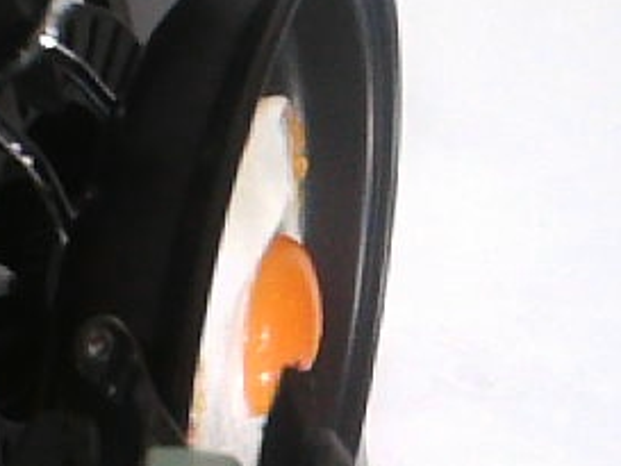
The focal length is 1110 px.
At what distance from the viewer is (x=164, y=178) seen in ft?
0.526

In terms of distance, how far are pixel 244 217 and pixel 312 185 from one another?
0.201 ft

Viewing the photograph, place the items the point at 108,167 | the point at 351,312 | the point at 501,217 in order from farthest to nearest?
1. the point at 501,217
2. the point at 351,312
3. the point at 108,167

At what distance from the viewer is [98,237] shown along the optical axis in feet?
0.523

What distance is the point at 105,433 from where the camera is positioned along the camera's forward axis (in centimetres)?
14.2

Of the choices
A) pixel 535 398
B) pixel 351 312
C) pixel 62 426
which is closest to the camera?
pixel 62 426

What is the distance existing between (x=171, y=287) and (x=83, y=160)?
0.073m

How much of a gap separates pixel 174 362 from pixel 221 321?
7.1cm

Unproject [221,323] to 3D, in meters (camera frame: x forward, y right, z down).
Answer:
(0.218, -0.017, 0.018)

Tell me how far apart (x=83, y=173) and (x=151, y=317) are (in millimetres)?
75

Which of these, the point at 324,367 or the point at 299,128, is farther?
the point at 324,367

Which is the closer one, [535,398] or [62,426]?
[62,426]

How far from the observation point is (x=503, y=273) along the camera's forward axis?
698 mm

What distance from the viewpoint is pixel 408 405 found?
87.8 centimetres

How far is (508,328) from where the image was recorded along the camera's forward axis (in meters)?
0.747

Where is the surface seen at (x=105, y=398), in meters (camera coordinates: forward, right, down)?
(0.143, -0.027, 0.022)

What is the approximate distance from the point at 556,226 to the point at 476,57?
0.135 metres

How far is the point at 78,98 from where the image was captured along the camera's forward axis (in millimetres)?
207

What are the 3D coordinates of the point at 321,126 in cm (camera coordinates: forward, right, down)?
(27.3, 0.3, -2.6)

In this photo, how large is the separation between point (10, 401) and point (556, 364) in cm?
59.0

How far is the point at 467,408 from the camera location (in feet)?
2.804

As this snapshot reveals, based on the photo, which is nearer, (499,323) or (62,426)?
(62,426)

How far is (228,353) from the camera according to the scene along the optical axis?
0.740 feet
